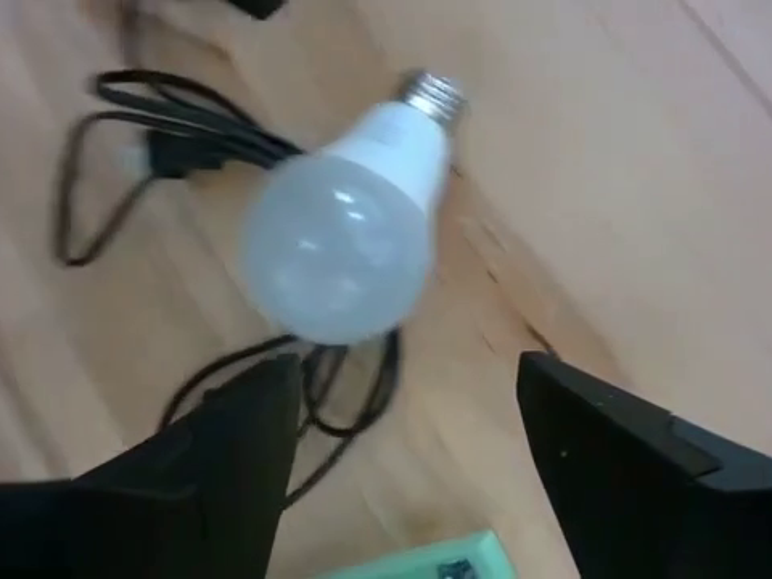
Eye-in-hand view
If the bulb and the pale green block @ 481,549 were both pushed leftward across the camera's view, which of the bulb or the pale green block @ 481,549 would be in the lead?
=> the bulb
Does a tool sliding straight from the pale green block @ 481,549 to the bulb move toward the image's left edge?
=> yes
